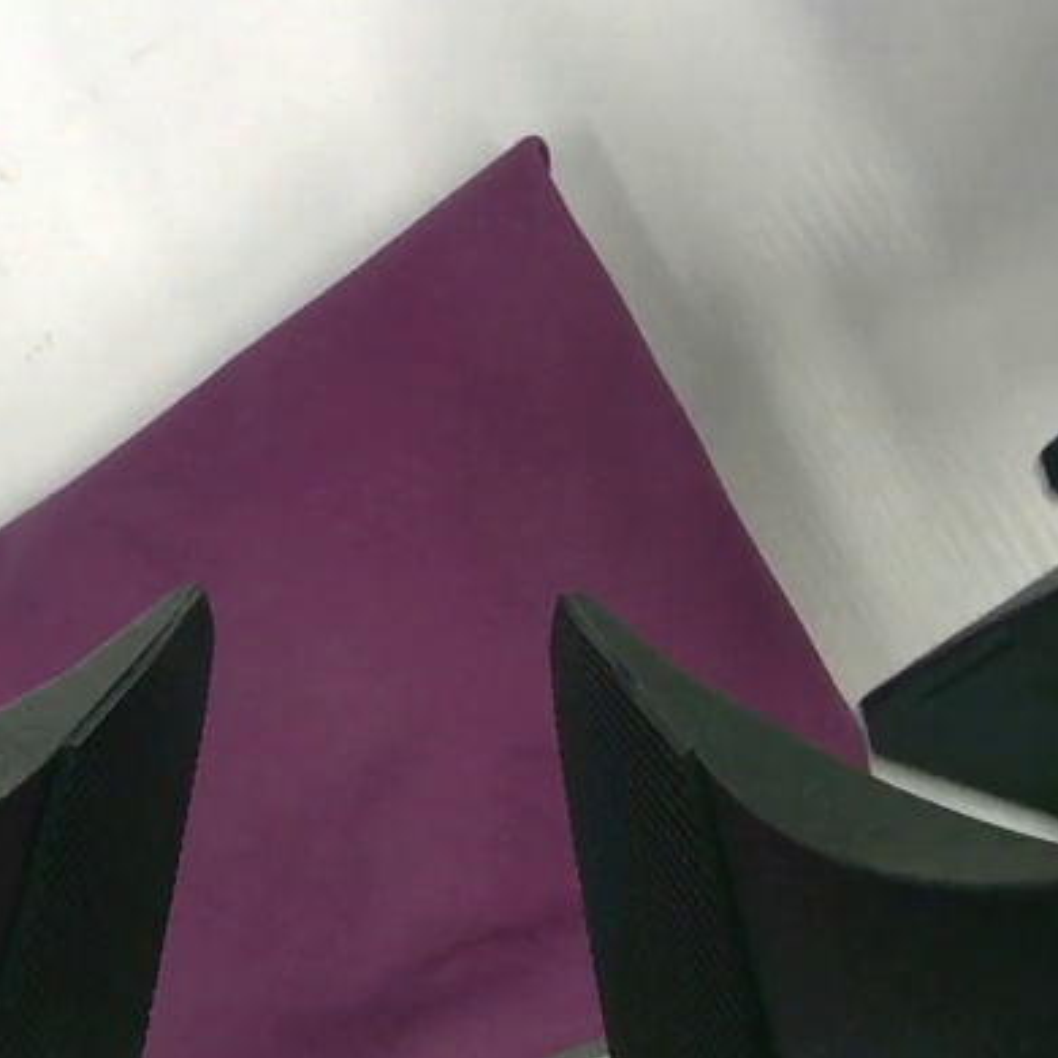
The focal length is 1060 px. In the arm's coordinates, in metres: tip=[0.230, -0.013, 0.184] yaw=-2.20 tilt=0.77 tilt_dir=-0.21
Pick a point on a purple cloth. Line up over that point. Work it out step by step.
Purple cloth: pixel (451, 448)
Going straight down, the gripper lands at: (576, 457)
Error right in the image ≈ -0.034 m
Error up in the image ≈ 0.000 m
Image right, in the arm's axes = (cos(yaw), sin(yaw)) = (cos(-2.20), sin(-2.20)) = (-0.589, -0.808)
Image up, in the arm's axes = (-sin(yaw), cos(yaw)) = (0.808, -0.589)
Move = error right * image right + error up * image up = -0.034 * (-0.589, -0.808) + 0.000 * (0.808, -0.589) = (0.020, 0.027) m
New position = tip + move = (0.230, -0.013) + (0.020, 0.027) = (0.250, 0.014) m
Distance to move = sqrt(0.020^2 + 0.027^2) = 0.034 m
Already lined up (within 0.02 m)? 0.034 >= 0.02, so no
